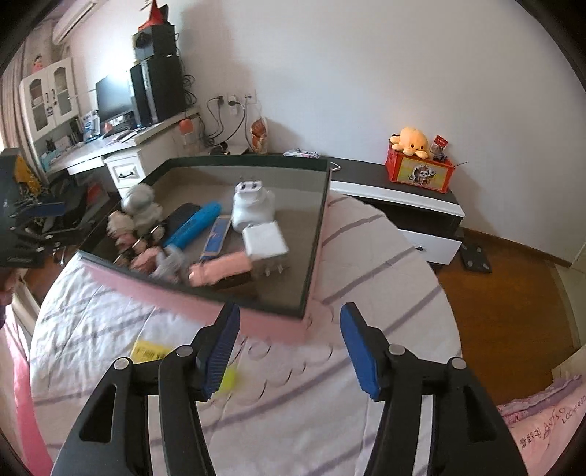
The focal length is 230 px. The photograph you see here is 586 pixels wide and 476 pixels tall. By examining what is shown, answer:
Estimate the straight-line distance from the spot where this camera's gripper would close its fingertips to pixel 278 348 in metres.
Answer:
0.066

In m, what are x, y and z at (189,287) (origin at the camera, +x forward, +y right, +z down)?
(0.158, -0.074, 0.028)

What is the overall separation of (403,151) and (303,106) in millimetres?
553

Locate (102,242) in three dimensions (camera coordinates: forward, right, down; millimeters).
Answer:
(225, -246, -11)

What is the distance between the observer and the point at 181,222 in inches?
10.95

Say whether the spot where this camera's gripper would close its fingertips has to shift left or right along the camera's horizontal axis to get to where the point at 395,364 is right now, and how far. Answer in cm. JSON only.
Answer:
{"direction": "right", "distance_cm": 3.6}

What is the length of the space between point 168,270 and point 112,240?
15.2 centimetres

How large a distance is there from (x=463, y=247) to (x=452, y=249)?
0.391m

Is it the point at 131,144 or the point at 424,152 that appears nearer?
the point at 131,144

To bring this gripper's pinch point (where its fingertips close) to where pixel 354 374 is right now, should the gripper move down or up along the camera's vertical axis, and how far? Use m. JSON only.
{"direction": "down", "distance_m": 0.061}

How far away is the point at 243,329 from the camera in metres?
0.178

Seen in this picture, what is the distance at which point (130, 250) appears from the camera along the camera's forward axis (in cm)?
21.4

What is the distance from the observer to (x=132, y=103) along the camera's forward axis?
0.769m

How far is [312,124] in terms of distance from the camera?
1.069 meters

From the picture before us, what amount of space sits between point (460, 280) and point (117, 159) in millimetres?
1948

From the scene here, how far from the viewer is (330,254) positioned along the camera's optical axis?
0.809ft

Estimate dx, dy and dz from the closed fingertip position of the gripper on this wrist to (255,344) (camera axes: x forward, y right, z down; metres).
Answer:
(0.051, -0.029, 0.043)

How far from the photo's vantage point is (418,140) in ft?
2.660

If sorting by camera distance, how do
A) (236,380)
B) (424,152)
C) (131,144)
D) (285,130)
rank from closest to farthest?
1. (236,380)
2. (131,144)
3. (424,152)
4. (285,130)

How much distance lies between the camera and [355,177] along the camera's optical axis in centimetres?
100.2

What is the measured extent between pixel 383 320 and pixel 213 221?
23.3 cm

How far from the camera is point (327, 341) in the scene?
0.179 meters

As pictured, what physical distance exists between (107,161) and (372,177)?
1.354 m

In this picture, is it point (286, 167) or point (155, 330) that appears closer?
point (155, 330)

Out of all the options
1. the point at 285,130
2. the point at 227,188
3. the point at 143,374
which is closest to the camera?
the point at 143,374

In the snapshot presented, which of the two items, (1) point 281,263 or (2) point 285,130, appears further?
(2) point 285,130

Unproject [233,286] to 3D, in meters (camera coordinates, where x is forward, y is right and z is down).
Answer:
(0.181, -0.045, 0.030)
